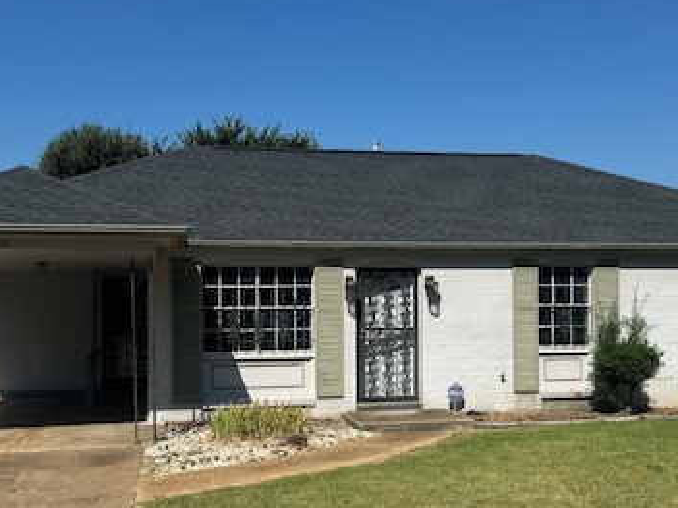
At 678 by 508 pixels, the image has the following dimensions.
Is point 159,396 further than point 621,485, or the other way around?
point 159,396

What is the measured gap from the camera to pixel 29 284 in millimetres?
16277

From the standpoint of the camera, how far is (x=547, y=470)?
8389mm

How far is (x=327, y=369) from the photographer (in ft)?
42.5

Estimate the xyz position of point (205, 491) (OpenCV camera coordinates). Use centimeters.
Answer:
(-129, 231, 795)

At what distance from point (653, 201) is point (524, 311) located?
435 centimetres

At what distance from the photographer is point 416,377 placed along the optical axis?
13425 mm

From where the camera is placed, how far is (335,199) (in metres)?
14.9

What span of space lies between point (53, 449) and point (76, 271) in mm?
5606

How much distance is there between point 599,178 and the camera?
17407 millimetres

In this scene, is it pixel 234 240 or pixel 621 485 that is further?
pixel 234 240

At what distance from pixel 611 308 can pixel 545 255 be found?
1.42 m

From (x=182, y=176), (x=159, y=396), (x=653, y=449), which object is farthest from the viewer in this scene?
(x=182, y=176)

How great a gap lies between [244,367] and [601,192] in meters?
8.13

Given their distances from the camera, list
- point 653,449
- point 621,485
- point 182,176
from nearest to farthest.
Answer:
point 621,485 < point 653,449 < point 182,176

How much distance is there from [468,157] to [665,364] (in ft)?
21.3

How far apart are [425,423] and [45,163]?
30315mm

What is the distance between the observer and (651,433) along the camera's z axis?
10849 mm

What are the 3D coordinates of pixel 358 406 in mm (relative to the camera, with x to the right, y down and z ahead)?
(309, 2448, 13184)

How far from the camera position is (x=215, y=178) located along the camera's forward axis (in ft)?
50.9

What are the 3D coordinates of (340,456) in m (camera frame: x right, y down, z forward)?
(0.02, 2.39, 9.64)

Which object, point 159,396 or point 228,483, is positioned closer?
point 228,483

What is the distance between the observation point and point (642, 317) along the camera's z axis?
1385 centimetres
